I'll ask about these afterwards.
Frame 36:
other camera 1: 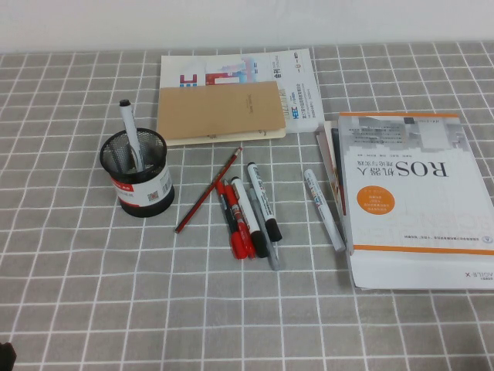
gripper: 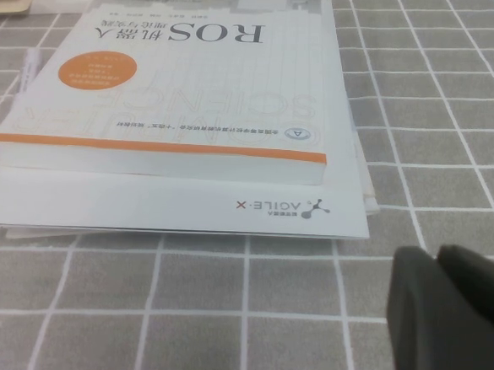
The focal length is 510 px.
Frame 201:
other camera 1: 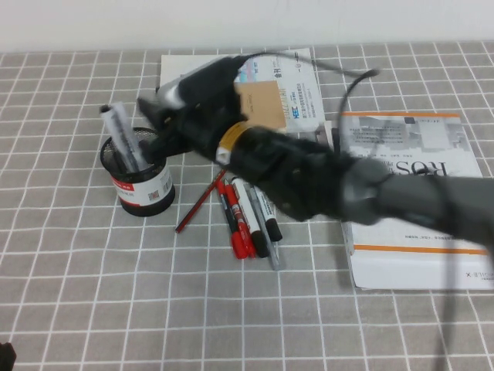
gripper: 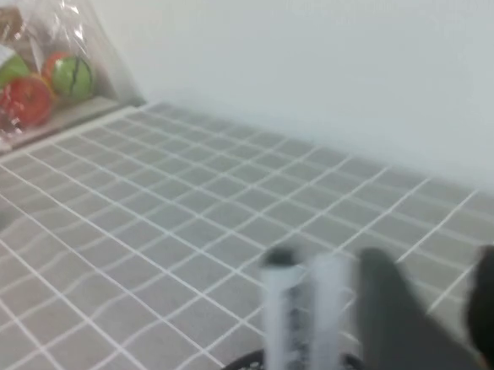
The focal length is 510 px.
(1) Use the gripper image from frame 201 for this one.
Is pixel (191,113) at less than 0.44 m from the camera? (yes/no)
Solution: no
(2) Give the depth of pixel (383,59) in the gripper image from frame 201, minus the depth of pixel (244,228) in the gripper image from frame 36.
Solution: 0.319 m
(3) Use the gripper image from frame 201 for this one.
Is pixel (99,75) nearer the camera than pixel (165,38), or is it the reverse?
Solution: pixel (165,38)
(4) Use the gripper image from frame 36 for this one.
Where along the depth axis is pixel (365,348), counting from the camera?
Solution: 0.242 m
